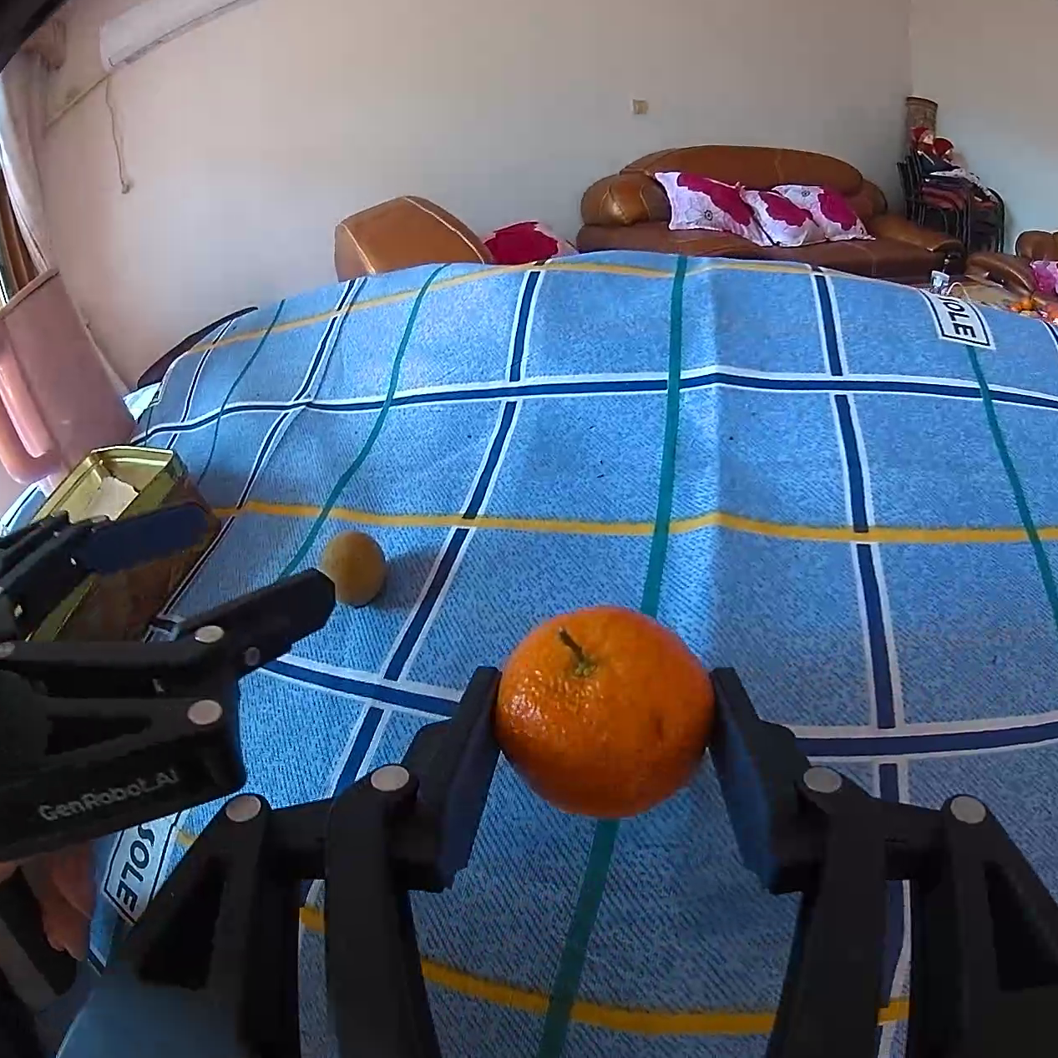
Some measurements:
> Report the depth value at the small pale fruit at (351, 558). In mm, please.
About 173 millimetres from the camera.
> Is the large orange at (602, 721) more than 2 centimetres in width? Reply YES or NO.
YES.
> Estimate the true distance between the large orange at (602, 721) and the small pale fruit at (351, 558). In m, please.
Just about 0.127 metres.
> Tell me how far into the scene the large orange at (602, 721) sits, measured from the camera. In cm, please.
I'd say 9.0 centimetres.
